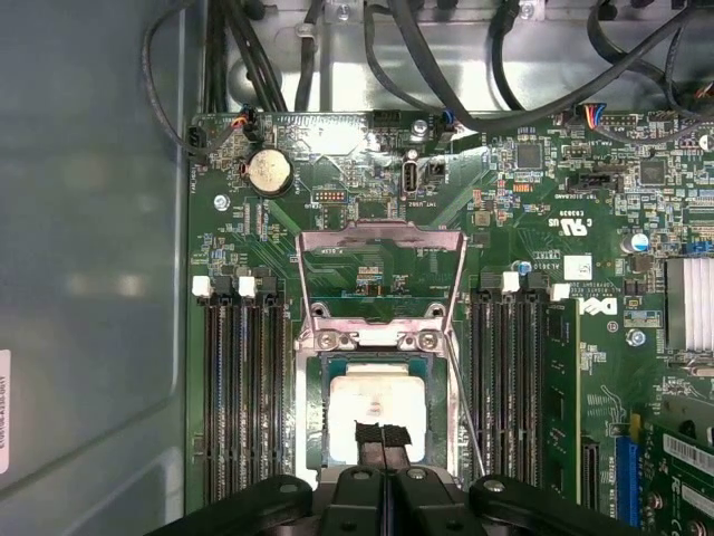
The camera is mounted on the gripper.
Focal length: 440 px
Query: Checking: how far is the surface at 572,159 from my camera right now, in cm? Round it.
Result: 21 centimeters
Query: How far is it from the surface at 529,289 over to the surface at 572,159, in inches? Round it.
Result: 3 inches
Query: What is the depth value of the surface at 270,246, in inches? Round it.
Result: 8 inches
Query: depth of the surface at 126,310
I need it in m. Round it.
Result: 0.16 meters
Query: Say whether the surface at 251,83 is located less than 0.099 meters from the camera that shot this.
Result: No
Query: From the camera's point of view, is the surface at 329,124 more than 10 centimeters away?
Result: Yes
